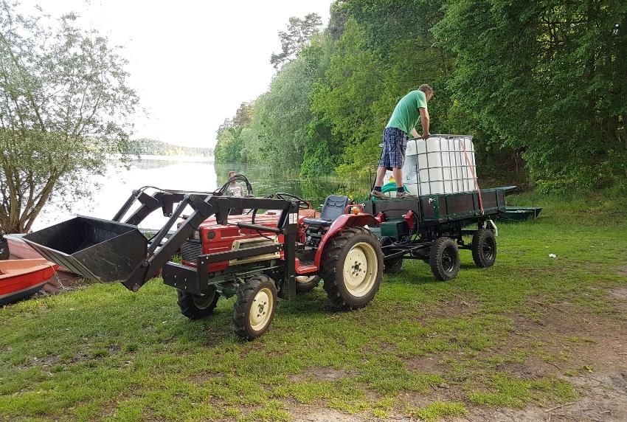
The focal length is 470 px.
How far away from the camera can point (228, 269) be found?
16.1 feet

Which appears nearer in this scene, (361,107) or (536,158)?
(536,158)

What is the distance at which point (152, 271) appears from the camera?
166 inches

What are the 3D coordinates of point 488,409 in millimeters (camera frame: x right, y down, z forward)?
(1267, 1433, 3367)

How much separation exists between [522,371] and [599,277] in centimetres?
413

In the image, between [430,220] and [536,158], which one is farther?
[536,158]

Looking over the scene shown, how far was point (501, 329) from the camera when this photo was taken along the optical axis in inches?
198

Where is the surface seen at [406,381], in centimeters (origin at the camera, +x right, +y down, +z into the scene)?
(76, 139, 379)

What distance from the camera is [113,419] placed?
325 centimetres

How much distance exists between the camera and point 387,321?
17.7 feet

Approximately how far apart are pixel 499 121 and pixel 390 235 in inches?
392

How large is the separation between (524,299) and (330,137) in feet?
129

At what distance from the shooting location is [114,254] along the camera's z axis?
3.97m

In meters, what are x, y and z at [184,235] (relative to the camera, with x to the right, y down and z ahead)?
(-1.21, 0.23, 4.34)

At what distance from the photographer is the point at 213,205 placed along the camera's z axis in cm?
445

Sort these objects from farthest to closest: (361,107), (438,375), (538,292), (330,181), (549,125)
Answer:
(330,181), (361,107), (549,125), (538,292), (438,375)

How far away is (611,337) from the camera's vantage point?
4754 millimetres

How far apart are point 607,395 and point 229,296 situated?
345cm

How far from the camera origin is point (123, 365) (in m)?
4.30

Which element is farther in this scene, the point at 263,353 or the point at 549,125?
the point at 549,125

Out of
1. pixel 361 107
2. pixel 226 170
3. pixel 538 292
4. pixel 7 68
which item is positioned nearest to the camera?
pixel 538 292

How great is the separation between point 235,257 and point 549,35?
46.5ft

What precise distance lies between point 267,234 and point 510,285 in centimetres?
387
